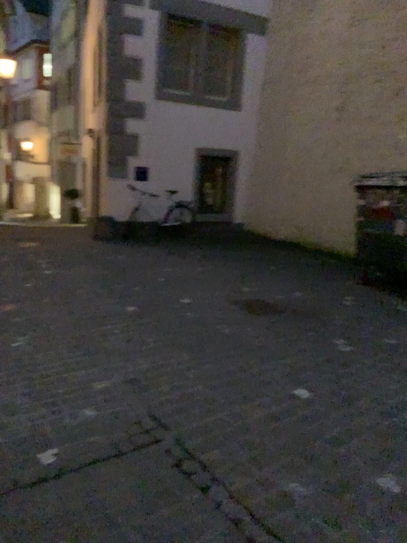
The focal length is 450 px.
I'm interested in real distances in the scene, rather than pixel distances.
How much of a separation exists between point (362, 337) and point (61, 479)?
2580mm

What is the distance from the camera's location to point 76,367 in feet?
10.1

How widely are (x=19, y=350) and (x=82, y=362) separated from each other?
1.71 ft

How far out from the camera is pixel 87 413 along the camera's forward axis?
252 cm

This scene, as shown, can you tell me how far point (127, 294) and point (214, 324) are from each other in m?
1.28

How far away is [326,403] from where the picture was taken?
268cm

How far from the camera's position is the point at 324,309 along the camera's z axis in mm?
4398

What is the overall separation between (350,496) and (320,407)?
2.37ft

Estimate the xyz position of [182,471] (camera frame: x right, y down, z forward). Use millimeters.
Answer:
(-94, 945, 2090)

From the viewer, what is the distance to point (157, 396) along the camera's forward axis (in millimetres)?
2752

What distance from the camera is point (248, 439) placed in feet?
7.70

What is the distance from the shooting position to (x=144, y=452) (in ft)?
7.26

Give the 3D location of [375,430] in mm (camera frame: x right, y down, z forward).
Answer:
(916, 876, 2410)

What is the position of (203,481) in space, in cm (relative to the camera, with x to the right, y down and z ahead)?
(0, 97, 203)

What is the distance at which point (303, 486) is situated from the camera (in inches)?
79.2

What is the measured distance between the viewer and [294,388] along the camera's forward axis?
286 cm

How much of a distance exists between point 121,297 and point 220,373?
2.01m

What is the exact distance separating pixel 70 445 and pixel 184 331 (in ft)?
5.65
